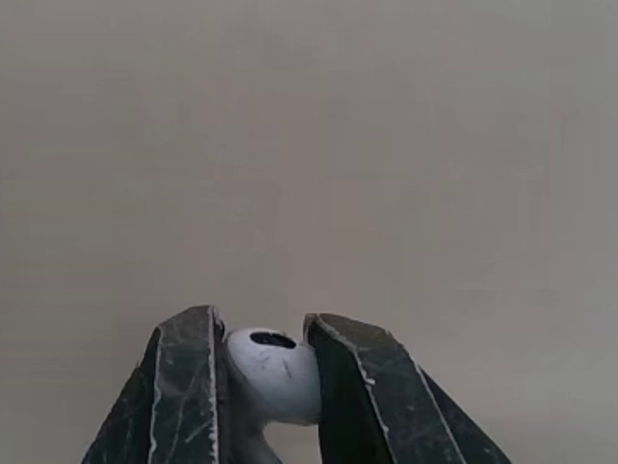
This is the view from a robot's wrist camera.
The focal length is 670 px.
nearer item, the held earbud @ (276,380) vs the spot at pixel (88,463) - the spot at pixel (88,463)
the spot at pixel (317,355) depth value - 9.1 cm
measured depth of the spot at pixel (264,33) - 12.0 cm
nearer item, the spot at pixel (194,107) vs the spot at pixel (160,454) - the spot at pixel (160,454)
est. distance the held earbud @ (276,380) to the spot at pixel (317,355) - 0.7 cm
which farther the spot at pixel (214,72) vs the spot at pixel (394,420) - the spot at pixel (214,72)
